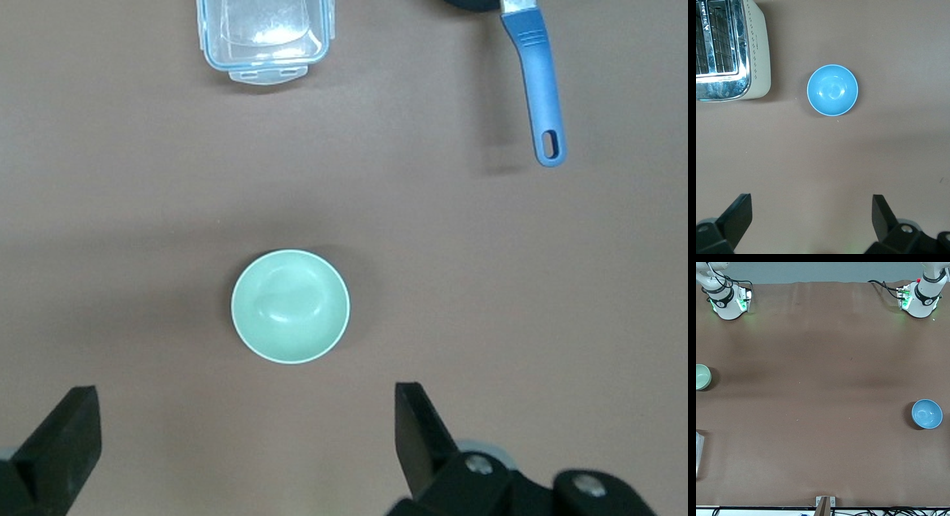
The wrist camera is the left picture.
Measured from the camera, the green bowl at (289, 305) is 616mm away.
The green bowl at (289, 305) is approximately 139mm in width.
